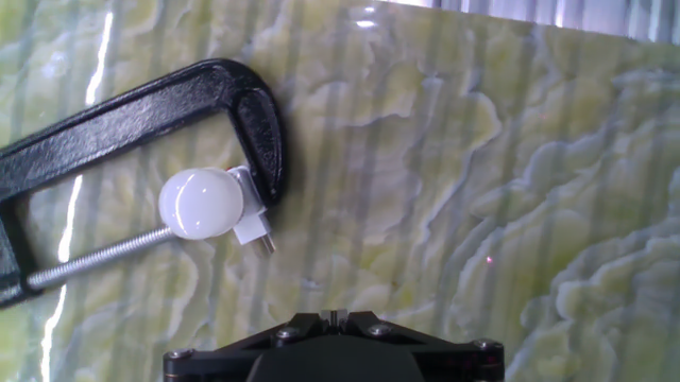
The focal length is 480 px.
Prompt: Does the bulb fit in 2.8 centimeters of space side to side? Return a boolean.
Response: False

